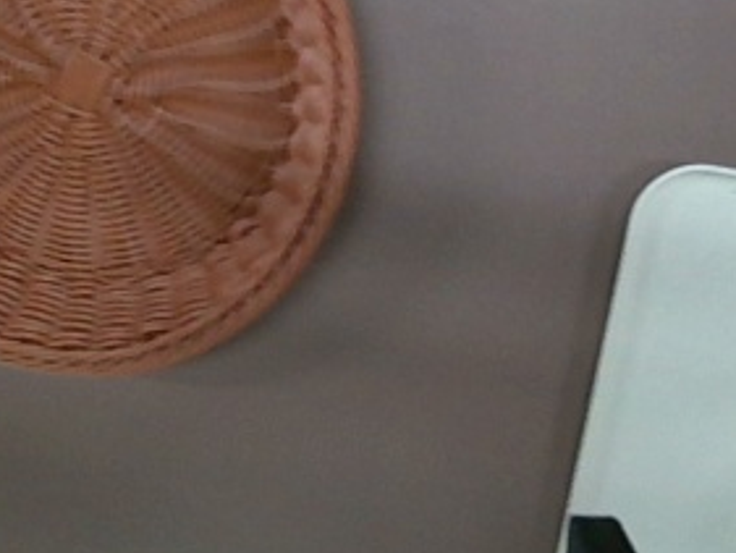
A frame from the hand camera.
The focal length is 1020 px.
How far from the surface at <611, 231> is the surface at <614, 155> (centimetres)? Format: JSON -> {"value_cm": 4.0}
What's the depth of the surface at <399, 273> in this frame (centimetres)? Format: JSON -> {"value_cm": 55.3}
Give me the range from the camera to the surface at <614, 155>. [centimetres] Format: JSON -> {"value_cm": 52.7}
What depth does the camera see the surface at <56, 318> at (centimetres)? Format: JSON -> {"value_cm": 53.9}
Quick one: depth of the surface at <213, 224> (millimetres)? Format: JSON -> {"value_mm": 538}
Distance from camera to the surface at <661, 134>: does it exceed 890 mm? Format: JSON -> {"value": false}
